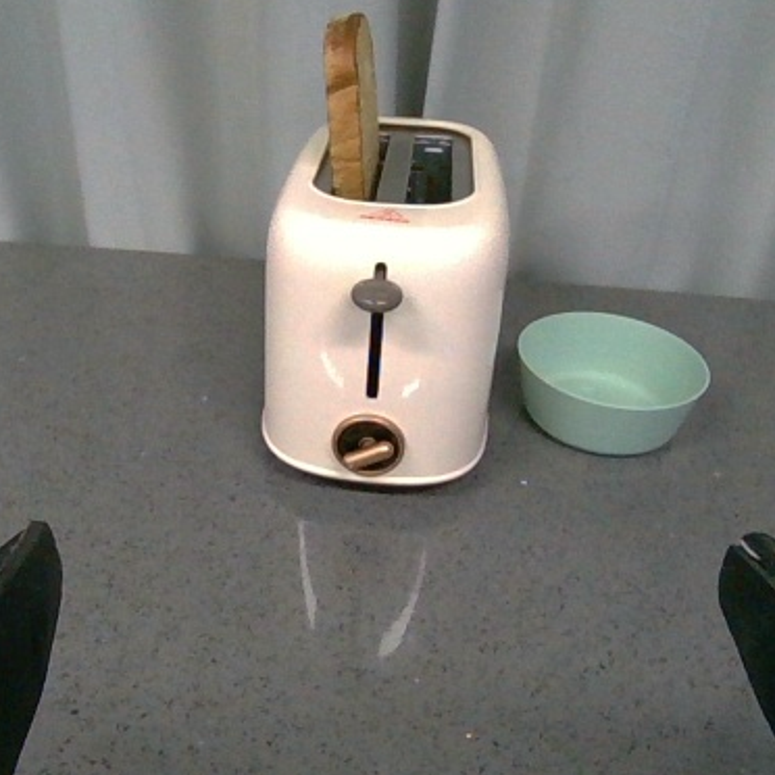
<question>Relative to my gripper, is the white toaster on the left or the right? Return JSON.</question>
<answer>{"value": "right"}</answer>
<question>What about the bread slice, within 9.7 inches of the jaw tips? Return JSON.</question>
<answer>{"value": false}</answer>
